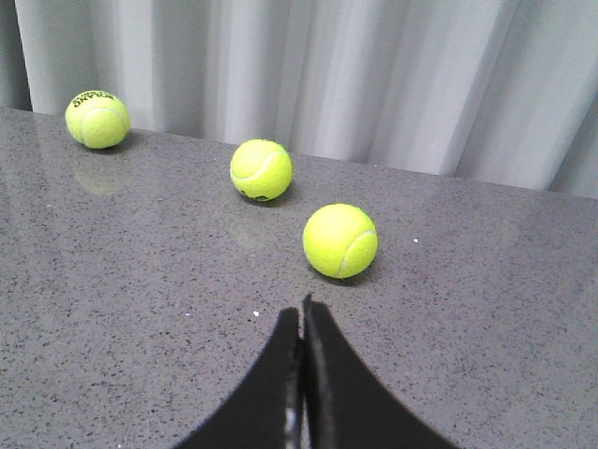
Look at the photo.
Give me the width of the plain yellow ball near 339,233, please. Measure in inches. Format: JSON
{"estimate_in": 2.6}

